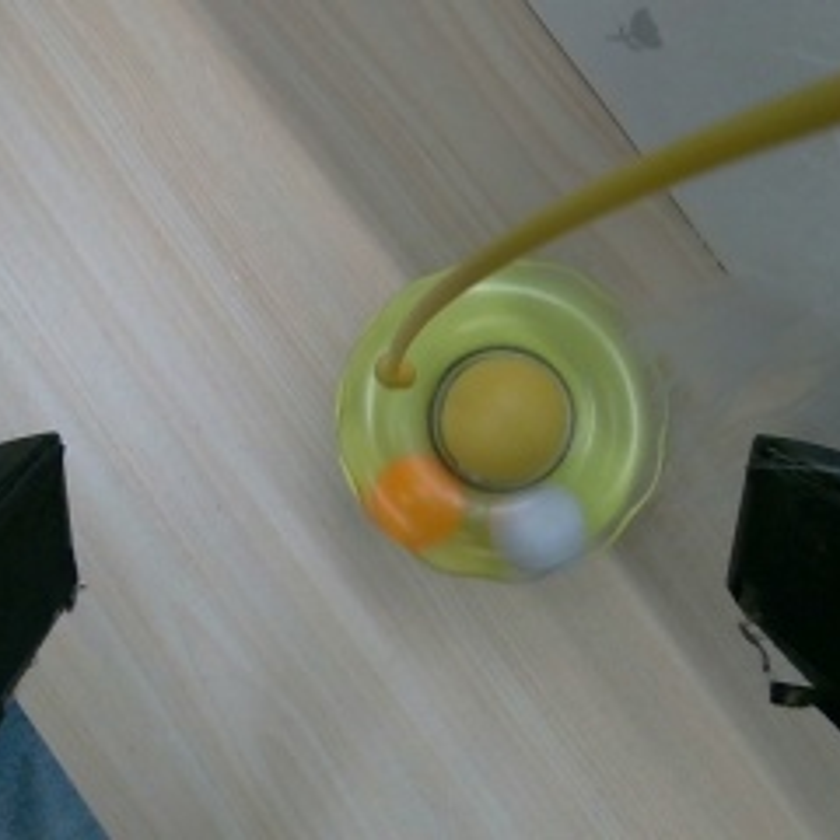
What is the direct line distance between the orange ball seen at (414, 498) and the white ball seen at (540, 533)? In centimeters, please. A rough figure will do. 3
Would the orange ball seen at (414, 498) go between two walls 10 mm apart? No.
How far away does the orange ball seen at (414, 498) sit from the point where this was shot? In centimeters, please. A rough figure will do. 20
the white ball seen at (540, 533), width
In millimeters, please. 24
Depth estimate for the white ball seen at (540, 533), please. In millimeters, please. 195
